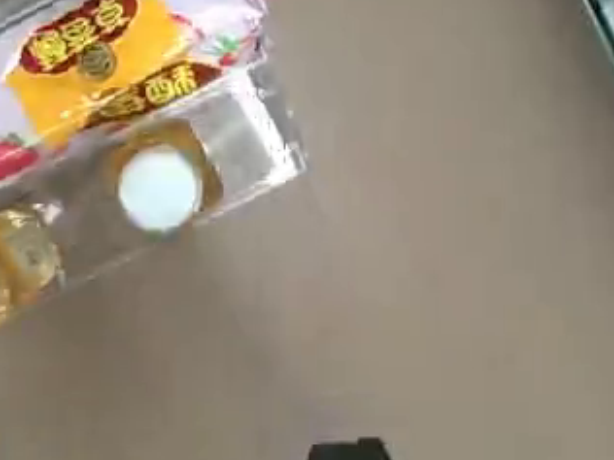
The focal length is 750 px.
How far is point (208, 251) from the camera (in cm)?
53.2
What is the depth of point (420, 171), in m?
0.53
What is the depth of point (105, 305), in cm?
53.7
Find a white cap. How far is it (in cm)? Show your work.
Location: (160, 181)
Edges: (161, 146), (161, 231)
Apparent size = 231 - 146 = 85 px
True size: about 4.2 cm
Distance from the camera = focal length * true size / apparent size = 750 * 4.2 / 85 = 37.1 cm
